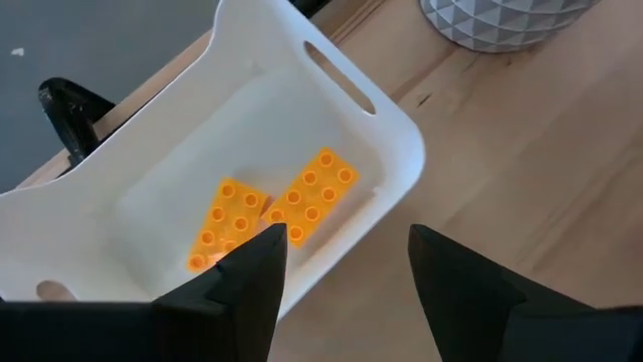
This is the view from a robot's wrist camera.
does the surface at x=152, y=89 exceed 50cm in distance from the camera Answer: No.
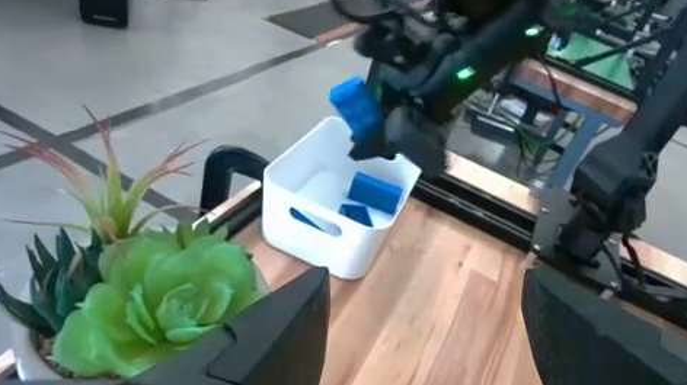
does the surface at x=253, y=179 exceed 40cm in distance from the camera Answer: Yes.
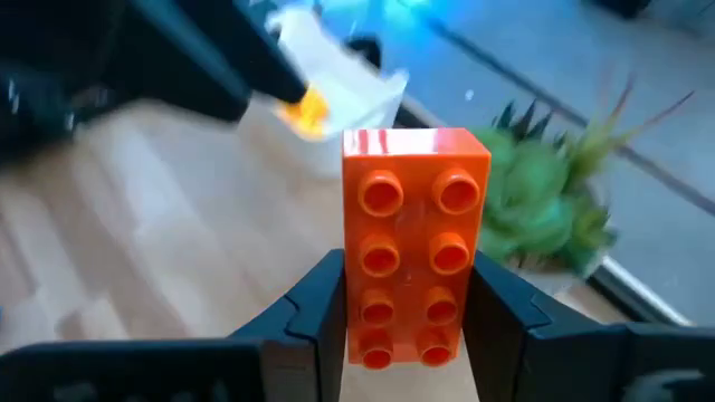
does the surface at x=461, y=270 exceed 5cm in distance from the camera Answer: Yes.
